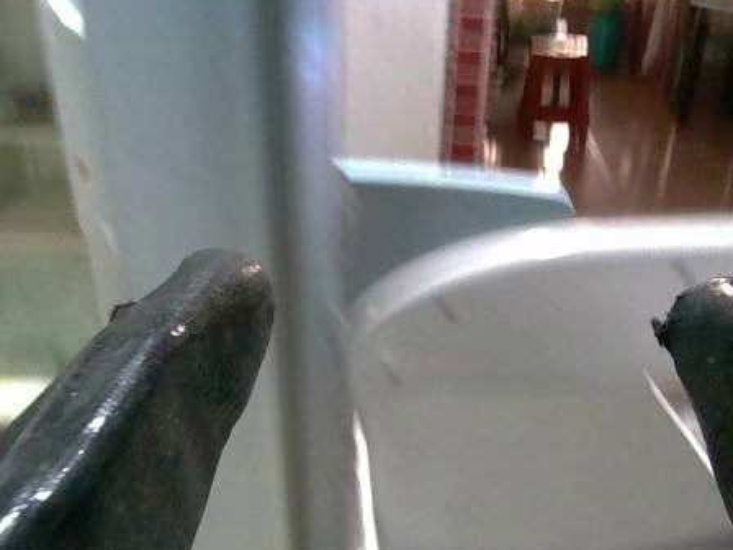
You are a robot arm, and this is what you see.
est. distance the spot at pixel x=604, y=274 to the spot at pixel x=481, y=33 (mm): 738
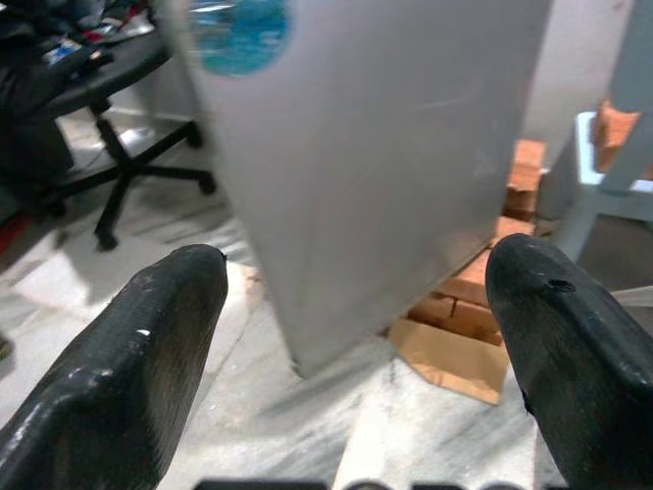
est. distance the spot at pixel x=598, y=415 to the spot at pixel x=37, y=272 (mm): 1451
